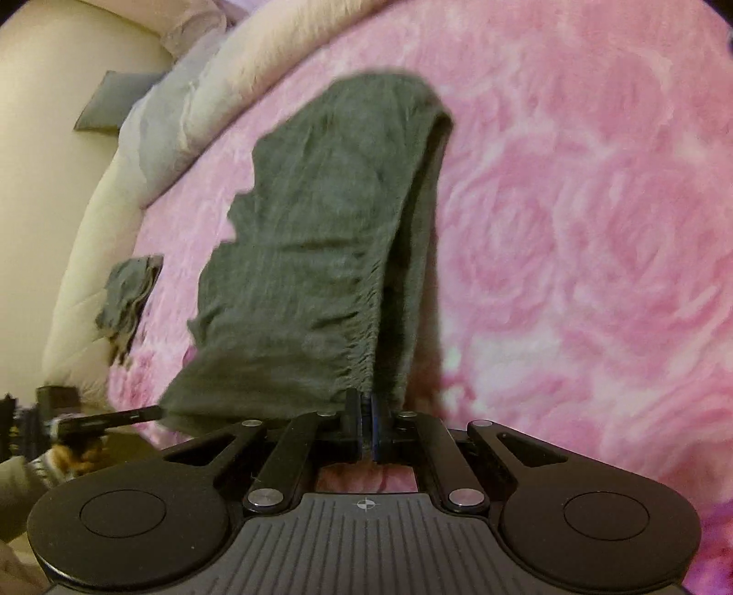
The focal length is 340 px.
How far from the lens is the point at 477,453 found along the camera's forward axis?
0.275 feet

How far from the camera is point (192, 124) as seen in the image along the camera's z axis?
0.749 m

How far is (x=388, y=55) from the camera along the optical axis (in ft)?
1.209

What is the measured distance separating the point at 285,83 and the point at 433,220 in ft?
1.898

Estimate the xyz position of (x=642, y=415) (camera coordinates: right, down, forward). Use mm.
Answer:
(136, 48, 121)

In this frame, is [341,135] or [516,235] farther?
[341,135]

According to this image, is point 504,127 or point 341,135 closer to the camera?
point 504,127

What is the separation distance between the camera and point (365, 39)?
0.430 metres

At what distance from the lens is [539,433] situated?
0.155 meters

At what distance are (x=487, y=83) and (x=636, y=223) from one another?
19.2 cm

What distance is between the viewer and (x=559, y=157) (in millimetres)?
185

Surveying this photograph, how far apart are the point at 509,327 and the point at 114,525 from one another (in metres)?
0.194

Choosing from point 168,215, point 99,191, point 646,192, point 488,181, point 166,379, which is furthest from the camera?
point 99,191

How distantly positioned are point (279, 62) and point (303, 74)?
8.5 centimetres

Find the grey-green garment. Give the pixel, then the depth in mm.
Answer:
[317,256], 294 mm

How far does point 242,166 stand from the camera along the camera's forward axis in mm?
562

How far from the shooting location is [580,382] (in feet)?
0.487

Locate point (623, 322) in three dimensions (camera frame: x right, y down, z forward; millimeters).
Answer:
(135, 3, 140)
